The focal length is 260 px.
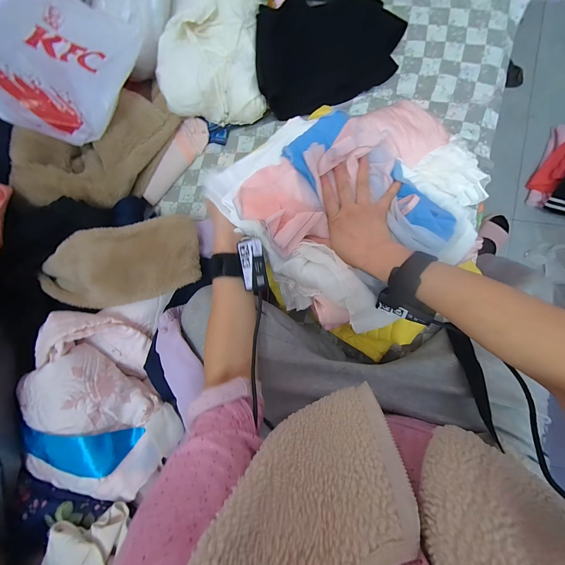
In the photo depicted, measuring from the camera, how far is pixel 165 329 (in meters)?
0.42

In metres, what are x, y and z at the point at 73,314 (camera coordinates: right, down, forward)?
(-0.347, 0.051, 0.427)

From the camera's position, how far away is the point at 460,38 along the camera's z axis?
55.3 cm

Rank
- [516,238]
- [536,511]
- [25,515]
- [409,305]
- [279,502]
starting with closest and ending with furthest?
[279,502] → [536,511] → [409,305] → [25,515] → [516,238]

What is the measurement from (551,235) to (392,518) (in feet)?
3.92

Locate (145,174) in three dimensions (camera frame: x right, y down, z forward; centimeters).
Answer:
(-29.4, -23.3, 54.7)

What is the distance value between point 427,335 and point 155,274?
520 millimetres

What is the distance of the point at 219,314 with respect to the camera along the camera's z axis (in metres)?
0.37

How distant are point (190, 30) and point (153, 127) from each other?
0.670 ft

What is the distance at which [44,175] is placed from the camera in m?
0.46

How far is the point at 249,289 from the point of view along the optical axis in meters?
0.35

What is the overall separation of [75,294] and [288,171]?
420 mm

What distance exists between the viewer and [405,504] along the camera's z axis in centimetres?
20.3

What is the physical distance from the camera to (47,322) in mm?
414

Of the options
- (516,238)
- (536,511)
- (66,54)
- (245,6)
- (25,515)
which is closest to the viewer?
(536,511)

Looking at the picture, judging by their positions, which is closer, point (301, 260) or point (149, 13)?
point (301, 260)

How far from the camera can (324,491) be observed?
0.742 ft

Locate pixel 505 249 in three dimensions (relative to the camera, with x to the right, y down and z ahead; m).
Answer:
(0.754, -0.116, 0.927)

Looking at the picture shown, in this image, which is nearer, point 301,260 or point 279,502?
point 279,502

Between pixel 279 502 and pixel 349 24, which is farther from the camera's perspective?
pixel 349 24

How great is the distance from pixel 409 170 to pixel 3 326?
2.275 feet

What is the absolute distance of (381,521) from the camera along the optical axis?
192mm

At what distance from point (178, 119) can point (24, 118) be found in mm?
258
